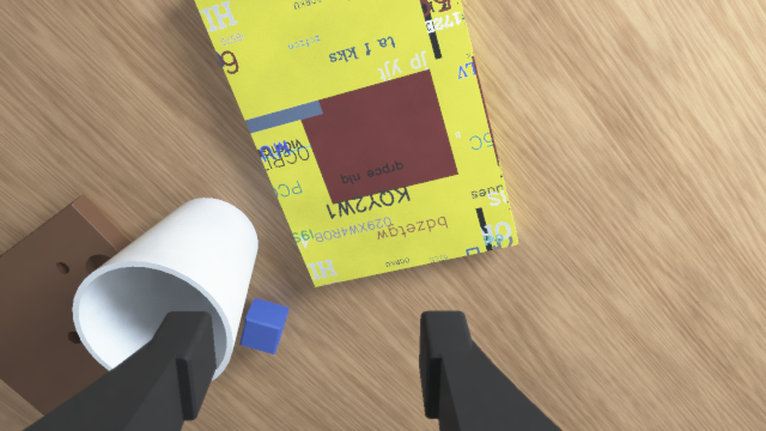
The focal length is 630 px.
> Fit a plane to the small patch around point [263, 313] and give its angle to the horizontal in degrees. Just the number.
90
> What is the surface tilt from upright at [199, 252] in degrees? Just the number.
8
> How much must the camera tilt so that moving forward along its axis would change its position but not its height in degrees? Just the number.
61
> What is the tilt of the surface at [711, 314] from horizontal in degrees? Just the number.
0
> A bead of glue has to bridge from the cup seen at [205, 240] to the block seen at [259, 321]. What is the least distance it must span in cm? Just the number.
1.6
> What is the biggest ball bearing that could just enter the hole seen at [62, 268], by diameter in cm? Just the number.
0.9
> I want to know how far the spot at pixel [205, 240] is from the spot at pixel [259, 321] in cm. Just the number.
8.0
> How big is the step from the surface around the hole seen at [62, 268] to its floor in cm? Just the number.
0.5
